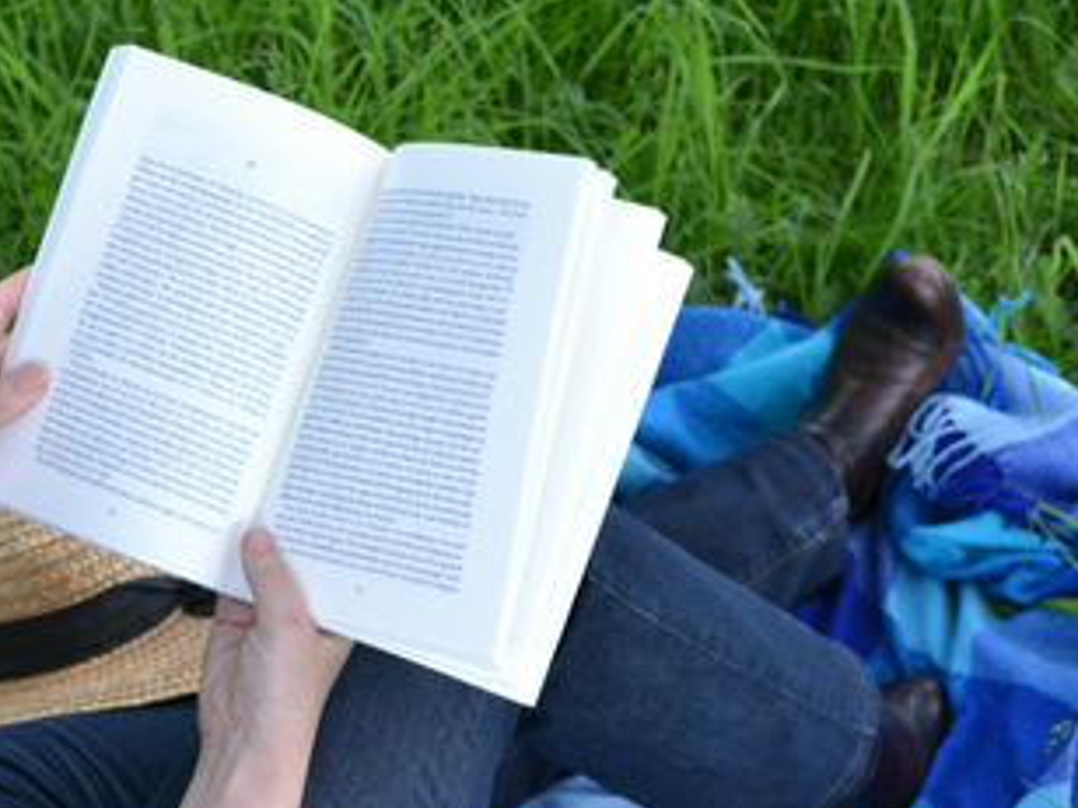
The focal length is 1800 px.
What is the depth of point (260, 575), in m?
0.797
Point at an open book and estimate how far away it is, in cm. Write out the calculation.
Position in the image: (334, 362)
Edge pixels: (40, 257), (614, 466)
Span in pixels = √((614 − 40)² + (466 − 257)²) = 611 px
Real span ≈ 27.6 cm
Depth = focal length × real span / span in pixels = 1800 × 27.6 / 611 = 81.3 cm
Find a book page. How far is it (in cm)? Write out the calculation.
Position in the image: (180, 316)
Edge pixels: (110, 547), (243, 85)
Span in pixels = √((243 − 110)² + (547 − 85)²) = 481 px
Real span ≈ 21.9 cm
Depth = focal length × real span / span in pixels = 1800 × 21.9 / 481 = 82.0 cm
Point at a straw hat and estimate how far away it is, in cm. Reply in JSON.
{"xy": [5, 634], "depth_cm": 99.0}
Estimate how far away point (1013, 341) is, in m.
1.216
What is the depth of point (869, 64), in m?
1.308
